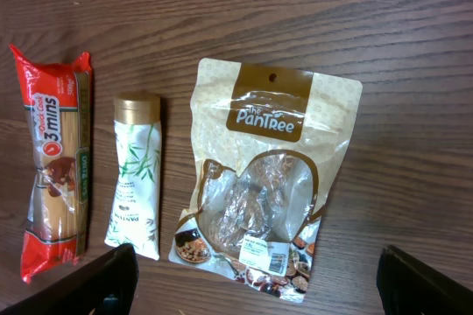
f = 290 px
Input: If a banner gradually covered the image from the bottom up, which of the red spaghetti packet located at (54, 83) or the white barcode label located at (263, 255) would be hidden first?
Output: the white barcode label
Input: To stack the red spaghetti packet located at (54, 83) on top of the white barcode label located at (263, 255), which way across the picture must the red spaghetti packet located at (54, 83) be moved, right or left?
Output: right
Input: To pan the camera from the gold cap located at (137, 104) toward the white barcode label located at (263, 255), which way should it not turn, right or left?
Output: left
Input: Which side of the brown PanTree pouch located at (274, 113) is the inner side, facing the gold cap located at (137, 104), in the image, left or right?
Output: left
